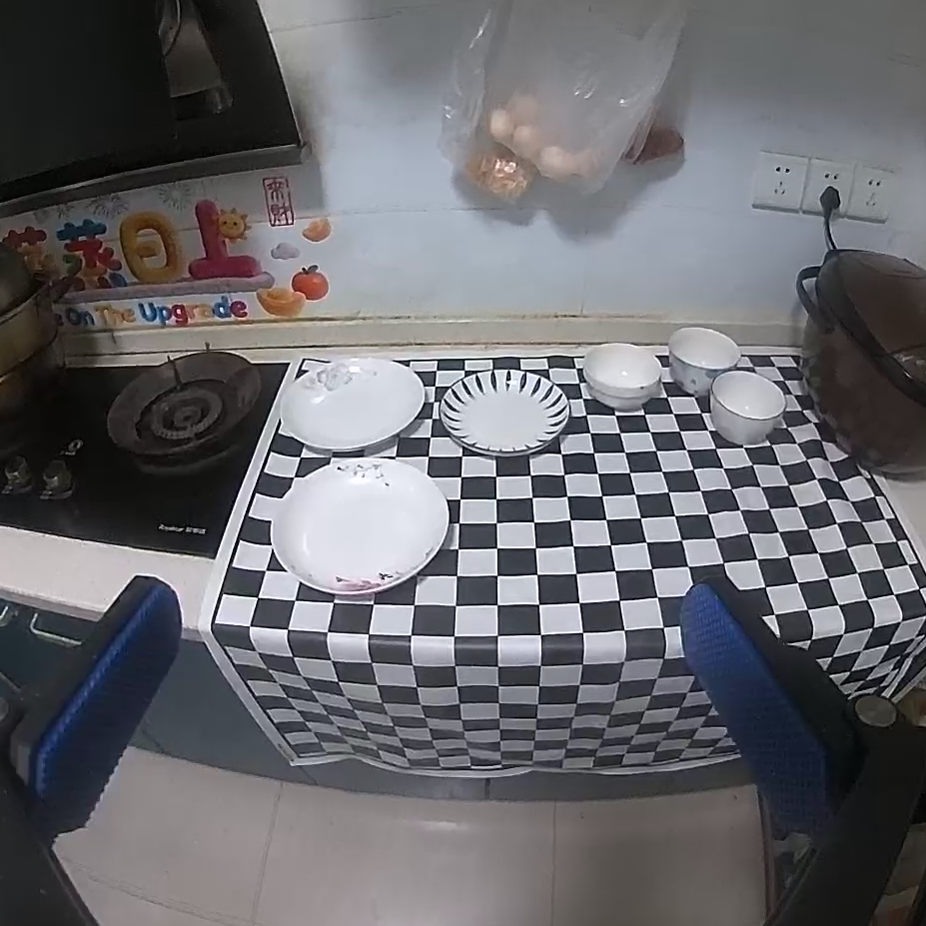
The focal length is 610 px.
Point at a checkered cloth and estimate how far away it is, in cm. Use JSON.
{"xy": [531, 648], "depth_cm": 57.4}
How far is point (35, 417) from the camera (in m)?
0.905
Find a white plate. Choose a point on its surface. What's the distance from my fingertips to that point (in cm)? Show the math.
Where the fingertips would meet: at (426, 560), depth: about 13.1 cm
White plate: at (354, 526), depth: about 71.9 cm
Forward = object depth - fingertip depth = 71.9 - 13.1 = 58.8 cm
Right of the fingertips: about -8.8 cm
Down from the fingertips: about 11.5 cm
Distance = sqrt(forward^2 + right^2 + down^2) = sqrt(58.8^2 + (-8.8)^2 + 11.5^2) = 60.6 cm
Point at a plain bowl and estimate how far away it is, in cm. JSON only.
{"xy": [748, 405], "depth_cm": 77.7}
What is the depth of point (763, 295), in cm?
91.2
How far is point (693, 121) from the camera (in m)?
0.751
